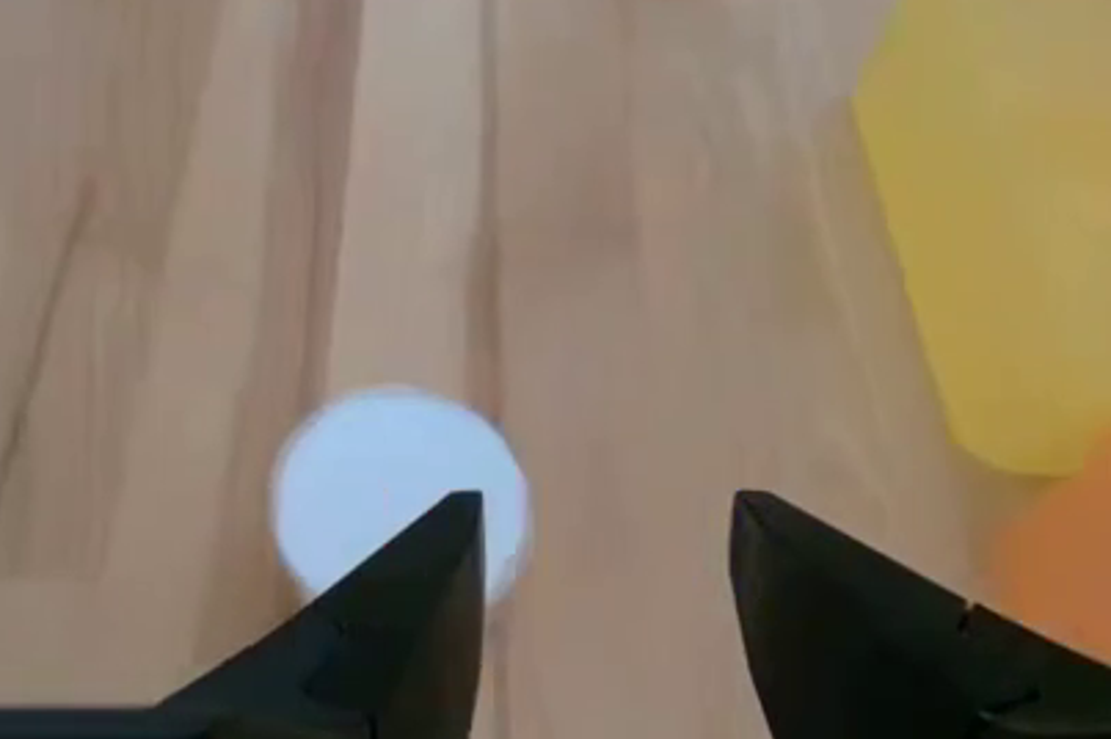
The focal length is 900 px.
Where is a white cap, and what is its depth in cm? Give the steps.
Position in the image: (395, 448)
Endpoints: (273, 489), (527, 501)
Span in pixels = sqrt((527 - 273)**2 + (501 - 489)**2) = 254 px
Real span ~ 4.5 cm
Depth = focal length * real span / span in pixels = 900 * 4.5 / 254 = 15.9 cm
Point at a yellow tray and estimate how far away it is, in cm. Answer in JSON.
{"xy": [1087, 73], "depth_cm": 35.4}
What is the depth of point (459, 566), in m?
0.083
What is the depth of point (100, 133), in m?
0.259
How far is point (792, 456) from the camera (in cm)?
26.2
